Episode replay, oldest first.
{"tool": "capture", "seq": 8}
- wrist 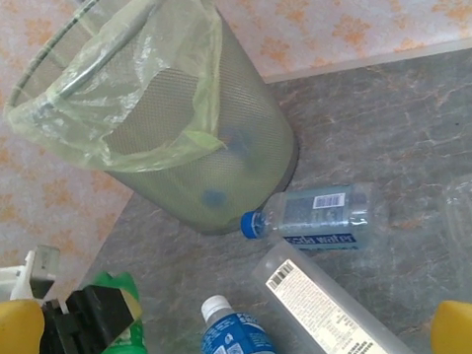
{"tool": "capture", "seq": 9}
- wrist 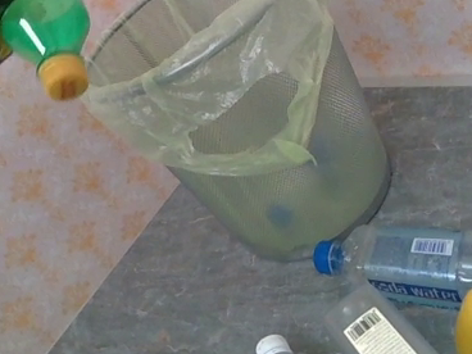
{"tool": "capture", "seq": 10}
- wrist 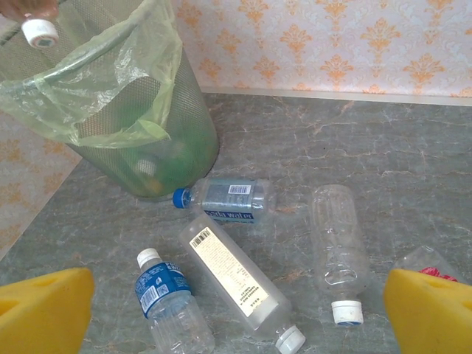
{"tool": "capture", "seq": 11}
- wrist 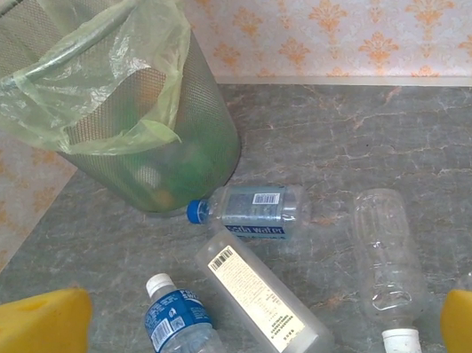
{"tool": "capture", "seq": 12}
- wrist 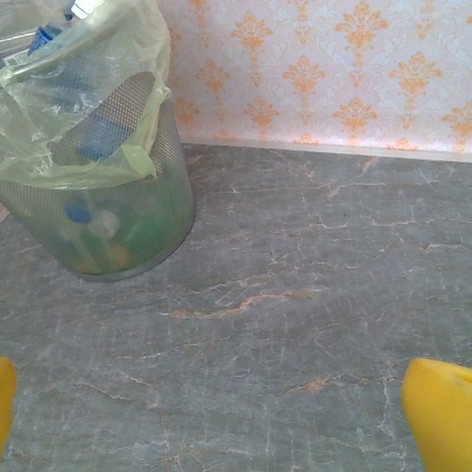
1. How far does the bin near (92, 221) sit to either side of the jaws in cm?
Left by 12.4 centimeters.
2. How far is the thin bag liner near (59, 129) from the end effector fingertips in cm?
25.8 centimeters.
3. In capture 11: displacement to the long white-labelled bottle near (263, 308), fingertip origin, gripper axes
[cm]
Left by 0.3 centimeters, down by 19.3 centimeters, forward by 18.1 centimeters.
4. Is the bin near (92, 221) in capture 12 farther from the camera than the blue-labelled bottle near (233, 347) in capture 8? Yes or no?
Yes.
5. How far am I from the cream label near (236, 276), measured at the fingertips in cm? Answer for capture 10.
26.4 centimeters.
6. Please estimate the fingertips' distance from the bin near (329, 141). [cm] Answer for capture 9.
39.9 centimeters.
